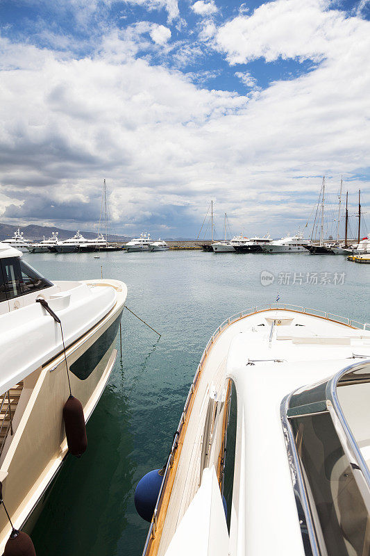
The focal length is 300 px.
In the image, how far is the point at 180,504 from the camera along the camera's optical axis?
3.55m

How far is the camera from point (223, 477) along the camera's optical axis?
121 inches

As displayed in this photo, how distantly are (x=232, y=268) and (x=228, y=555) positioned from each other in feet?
148

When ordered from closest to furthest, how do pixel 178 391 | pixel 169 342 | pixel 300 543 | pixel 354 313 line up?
pixel 300 543 < pixel 178 391 < pixel 169 342 < pixel 354 313

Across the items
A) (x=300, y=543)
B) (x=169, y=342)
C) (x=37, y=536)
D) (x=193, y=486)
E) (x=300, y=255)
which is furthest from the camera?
(x=300, y=255)

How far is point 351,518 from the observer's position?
5.58ft

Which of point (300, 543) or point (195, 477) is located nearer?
point (300, 543)

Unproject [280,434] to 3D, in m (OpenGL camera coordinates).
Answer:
(0.81, -1.32, -2.56)

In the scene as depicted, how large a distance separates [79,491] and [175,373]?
520 centimetres

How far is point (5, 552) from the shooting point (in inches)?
126

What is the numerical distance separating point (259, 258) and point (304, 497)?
6597cm

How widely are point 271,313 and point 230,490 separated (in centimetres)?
897

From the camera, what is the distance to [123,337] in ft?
46.2

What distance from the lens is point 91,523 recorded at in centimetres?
474

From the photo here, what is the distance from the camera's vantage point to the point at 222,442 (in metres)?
3.77

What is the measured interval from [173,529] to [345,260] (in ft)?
211

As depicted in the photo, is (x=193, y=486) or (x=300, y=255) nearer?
(x=193, y=486)

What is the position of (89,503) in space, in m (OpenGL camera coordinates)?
(-1.61, -3.81, -5.09)

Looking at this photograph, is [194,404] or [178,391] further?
[178,391]

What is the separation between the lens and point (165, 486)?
3711 millimetres

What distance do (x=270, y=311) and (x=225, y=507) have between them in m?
9.14

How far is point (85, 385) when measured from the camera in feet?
20.0

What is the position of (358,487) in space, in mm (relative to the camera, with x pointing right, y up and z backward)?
(1023, -1233, -1772)
